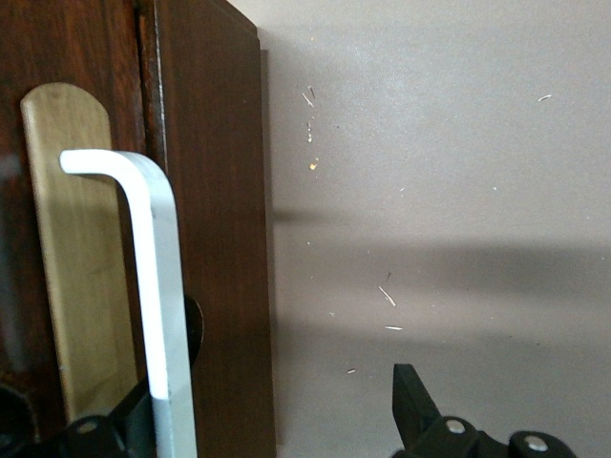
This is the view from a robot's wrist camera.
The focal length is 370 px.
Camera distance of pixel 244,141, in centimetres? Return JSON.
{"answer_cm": 22.6}
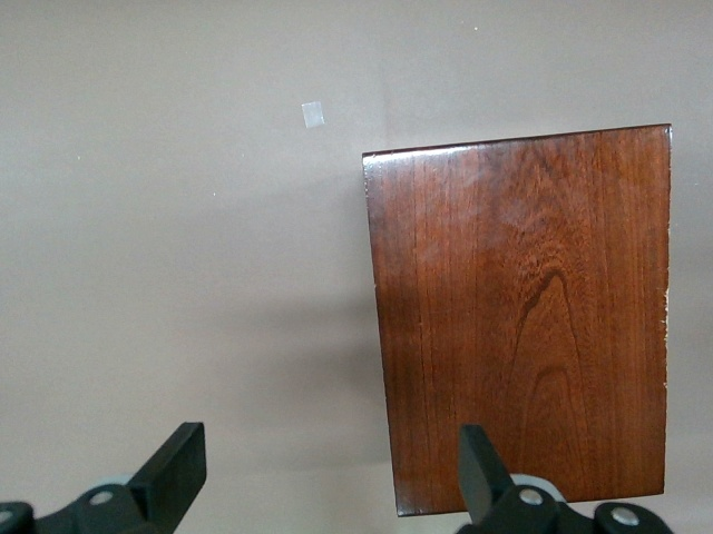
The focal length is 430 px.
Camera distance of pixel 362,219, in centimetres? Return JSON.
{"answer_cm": 57.6}
